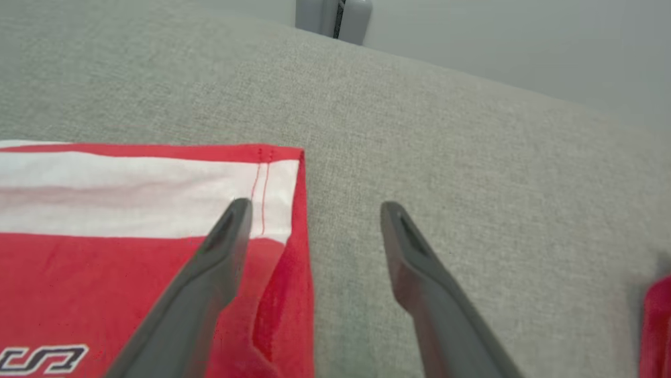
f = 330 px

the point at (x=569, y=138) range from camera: 21.0 cm.
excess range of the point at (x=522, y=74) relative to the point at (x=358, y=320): 36.5 cm.
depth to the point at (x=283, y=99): 18.1 cm.
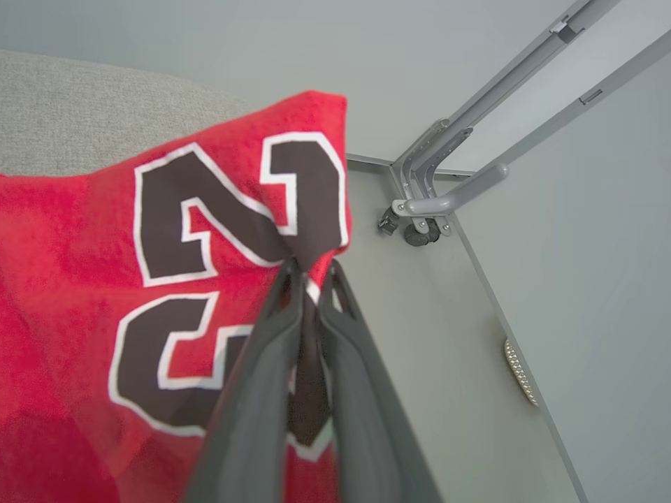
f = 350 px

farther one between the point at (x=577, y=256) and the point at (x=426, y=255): The point at (x=426, y=255).
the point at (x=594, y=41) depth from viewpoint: 65.3 cm.
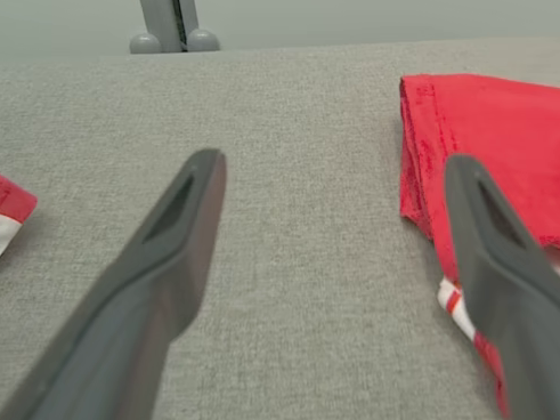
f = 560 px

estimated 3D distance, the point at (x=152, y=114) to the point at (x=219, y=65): 7.8 cm.
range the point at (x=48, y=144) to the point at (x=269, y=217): 13.8 cm.
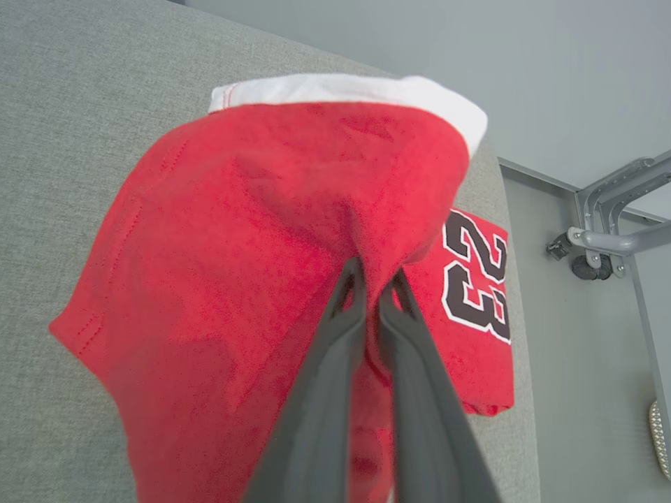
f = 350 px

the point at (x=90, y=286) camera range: 17.9 cm.
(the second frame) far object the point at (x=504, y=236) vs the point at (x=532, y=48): The point at (x=504, y=236).
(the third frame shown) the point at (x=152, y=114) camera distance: 33.1 cm.
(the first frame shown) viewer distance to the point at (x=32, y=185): 12.9 cm.
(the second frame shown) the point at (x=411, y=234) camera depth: 82.1 cm.
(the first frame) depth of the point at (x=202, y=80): 17.9 cm.
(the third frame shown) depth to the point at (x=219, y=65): 38.6 cm.
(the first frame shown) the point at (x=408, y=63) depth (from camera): 22.6 cm.
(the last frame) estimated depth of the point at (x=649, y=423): 68.6 cm.
